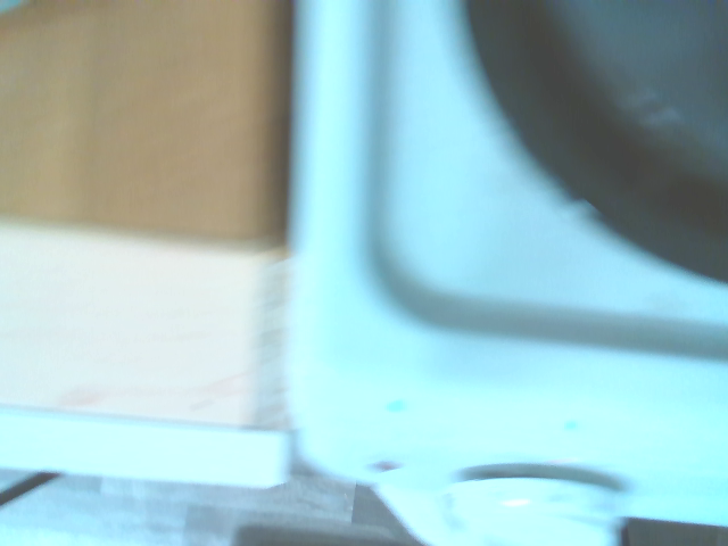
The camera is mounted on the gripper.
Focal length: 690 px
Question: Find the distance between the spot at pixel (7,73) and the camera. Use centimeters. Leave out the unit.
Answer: 20.0

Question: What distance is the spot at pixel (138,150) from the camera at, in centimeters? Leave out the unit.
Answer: 20.1

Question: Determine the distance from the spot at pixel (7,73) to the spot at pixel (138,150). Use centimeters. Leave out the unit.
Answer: 4.3

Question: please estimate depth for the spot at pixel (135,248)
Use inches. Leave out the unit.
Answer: 8.0

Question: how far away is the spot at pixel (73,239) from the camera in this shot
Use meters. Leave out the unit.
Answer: 0.202

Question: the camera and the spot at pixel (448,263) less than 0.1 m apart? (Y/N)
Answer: N.

